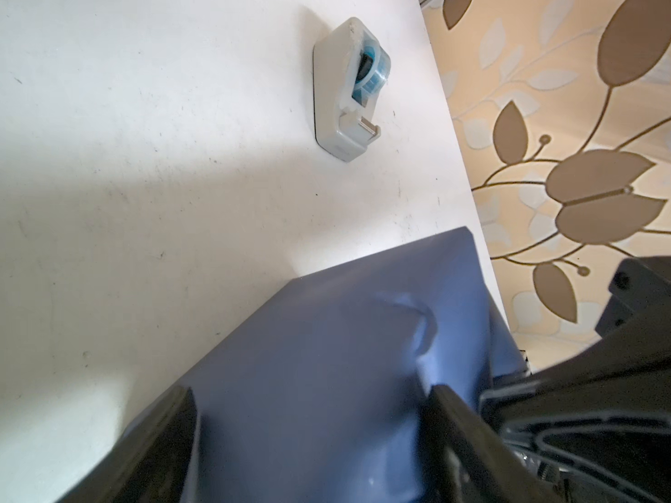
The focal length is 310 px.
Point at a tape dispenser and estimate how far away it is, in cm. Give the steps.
Position in the image: (348, 93)
Endpoints: (313, 89), (380, 89)
Apparent span = 380 - 313 = 67 px
Physical span ≈ 6.4 cm
Distance = focal length * physical span / apparent span = 310 * 6.4 / 67 = 29.6 cm
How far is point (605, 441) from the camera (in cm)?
11.6
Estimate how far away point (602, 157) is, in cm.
50.7
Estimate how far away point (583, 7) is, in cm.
50.2
